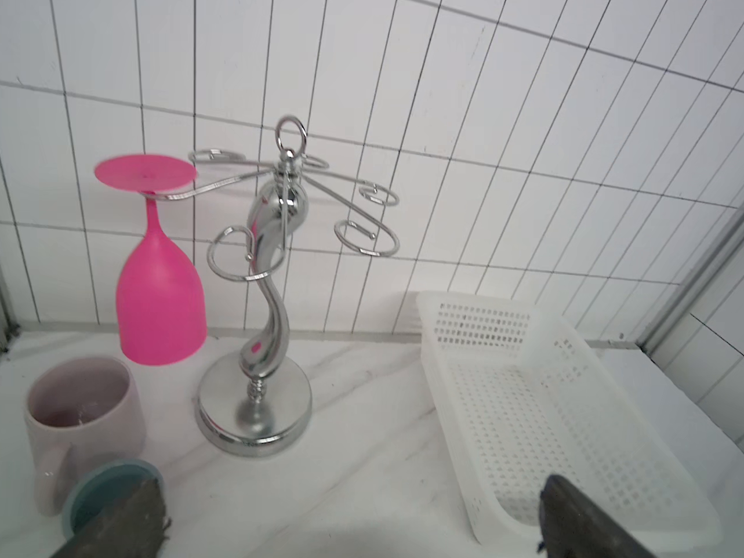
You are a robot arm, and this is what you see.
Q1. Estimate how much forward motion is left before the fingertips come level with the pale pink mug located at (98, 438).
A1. 19 cm

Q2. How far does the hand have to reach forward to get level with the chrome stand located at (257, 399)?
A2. 30 cm

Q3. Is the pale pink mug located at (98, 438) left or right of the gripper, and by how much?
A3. Left 22 cm

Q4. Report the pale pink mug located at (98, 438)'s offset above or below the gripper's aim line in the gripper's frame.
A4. Down 20 cm

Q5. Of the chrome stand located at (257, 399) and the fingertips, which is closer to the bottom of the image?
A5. The fingertips

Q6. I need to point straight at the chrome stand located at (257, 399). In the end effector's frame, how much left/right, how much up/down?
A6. Left 10 cm / down 26 cm

